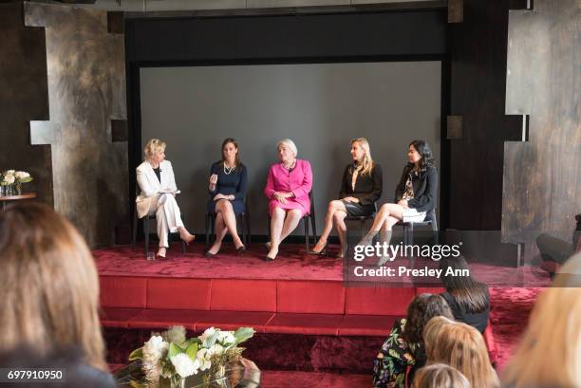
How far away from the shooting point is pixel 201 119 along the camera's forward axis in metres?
6.95

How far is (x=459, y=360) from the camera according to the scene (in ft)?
7.39

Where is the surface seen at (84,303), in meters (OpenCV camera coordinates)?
(-0.32, 0.17, 1.02)

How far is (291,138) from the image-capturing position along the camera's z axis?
6.82 meters

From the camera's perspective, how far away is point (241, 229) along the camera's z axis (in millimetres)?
6566

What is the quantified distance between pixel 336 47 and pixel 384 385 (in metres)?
4.09

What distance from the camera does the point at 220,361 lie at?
3338 mm

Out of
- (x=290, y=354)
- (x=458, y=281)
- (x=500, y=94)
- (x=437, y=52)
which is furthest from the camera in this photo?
(x=437, y=52)

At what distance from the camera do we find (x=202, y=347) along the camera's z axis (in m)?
3.28

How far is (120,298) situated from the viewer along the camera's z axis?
17.1 ft

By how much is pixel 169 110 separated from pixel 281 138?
4.07 feet

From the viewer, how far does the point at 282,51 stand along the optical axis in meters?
6.68

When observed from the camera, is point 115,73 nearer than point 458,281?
No

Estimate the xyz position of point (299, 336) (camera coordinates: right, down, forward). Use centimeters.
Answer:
(6, 98, 452)

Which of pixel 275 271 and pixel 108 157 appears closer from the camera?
pixel 275 271

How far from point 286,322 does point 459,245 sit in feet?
4.30

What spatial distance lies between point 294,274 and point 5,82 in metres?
3.25

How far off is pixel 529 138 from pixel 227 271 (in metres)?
2.69

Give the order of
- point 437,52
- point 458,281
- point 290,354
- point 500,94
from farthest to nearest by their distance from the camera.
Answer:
point 437,52 > point 500,94 > point 290,354 > point 458,281

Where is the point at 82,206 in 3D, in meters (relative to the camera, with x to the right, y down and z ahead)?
(-2.03, 0.12, 6.39)

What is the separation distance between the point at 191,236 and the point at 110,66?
2.00 m

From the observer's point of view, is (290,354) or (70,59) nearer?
(290,354)

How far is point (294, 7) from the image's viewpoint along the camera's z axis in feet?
21.6
